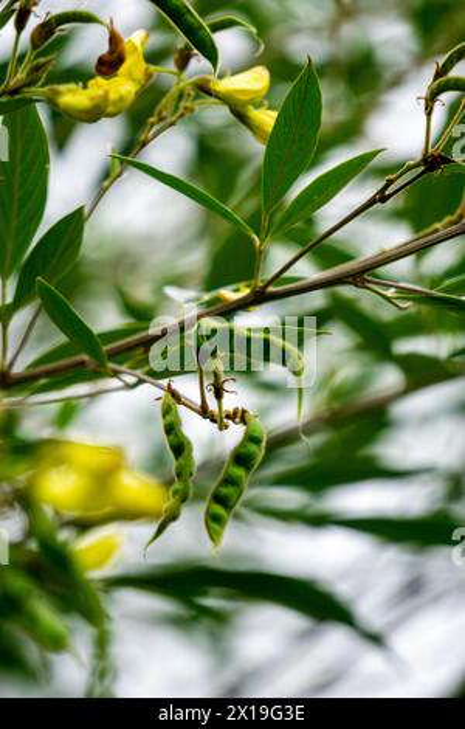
camera depth of the point at x=117, y=473: 28.8 inches
camera range to the thin twig at x=352, y=216: 23.1 inches
the green seed pod at x=180, y=464 depth estimate: 23.0 inches
closer to viewer the point at x=163, y=346 vs the point at x=447, y=190: the point at x=163, y=346
distance from camera to the point at x=177, y=343: 24.7 inches
